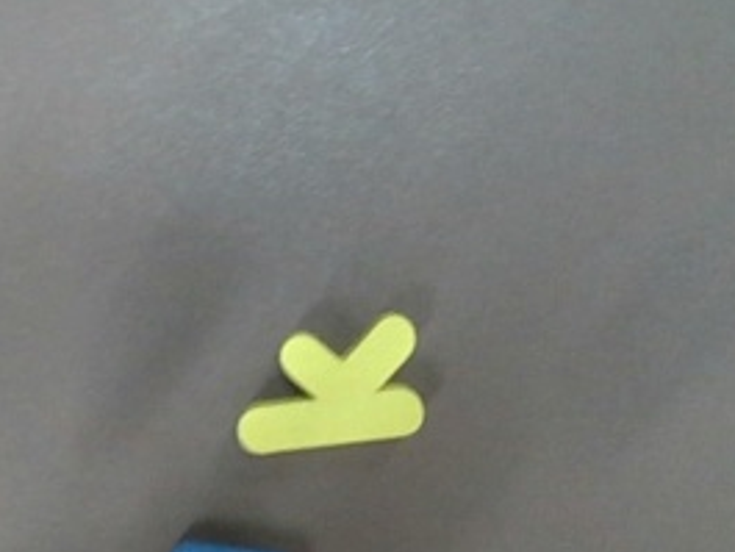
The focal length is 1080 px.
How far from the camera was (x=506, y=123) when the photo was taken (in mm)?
205

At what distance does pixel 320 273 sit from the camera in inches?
8.00

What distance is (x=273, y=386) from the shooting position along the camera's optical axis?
20.4 cm

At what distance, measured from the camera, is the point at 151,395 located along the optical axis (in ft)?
0.661

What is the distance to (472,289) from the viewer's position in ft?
0.675

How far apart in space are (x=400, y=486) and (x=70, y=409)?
0.065m

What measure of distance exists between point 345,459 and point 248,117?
6.7 centimetres

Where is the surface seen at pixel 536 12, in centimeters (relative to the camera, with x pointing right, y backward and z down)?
(2.9, -20.4, -4.7)

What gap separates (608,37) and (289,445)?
94mm

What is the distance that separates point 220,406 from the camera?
0.203 m

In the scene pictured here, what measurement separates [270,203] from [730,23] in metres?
0.088

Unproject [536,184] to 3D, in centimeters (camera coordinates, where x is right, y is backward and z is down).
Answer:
(3.0, -20.6, -1.6)

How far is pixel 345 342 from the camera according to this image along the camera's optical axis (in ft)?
0.671

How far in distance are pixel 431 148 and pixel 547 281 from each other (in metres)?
0.033

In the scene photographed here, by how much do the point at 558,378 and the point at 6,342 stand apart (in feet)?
0.343

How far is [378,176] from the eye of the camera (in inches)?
8.00

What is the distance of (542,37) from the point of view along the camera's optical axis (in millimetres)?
204

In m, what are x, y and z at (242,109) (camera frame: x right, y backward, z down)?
(-0.024, -0.200, -0.031)
